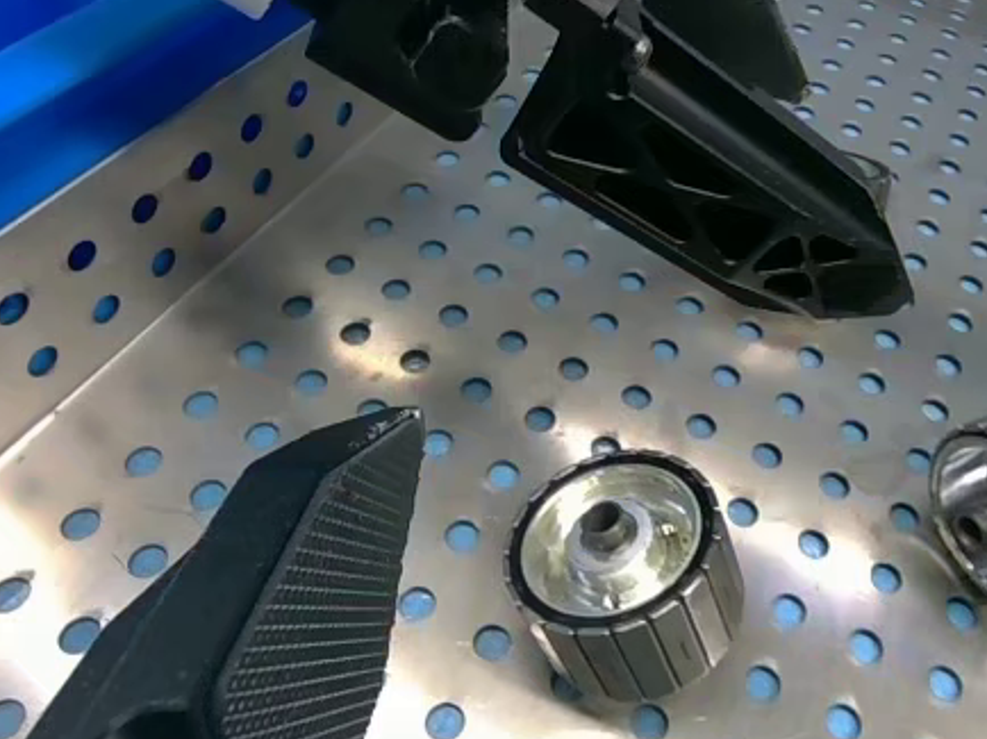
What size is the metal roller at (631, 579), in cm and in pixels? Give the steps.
Actual size ≈ 4.3 cm
Edges: (572, 466), (686, 684)
Size in the image = √((686 − 572)² + (684 − 466)²) = 246 px
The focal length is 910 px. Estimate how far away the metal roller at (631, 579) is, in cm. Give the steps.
Depth = focal length × actual size / size in the image = 910 × 4.3 / 246 = 15.9 cm
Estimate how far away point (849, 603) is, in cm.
18.3
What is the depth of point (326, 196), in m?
0.236
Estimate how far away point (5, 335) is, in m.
0.168
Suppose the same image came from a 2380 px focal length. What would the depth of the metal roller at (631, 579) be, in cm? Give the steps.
Depth = focal length × actual size / size in the image = 2380 × 4.3 / 246 = 41.6 cm
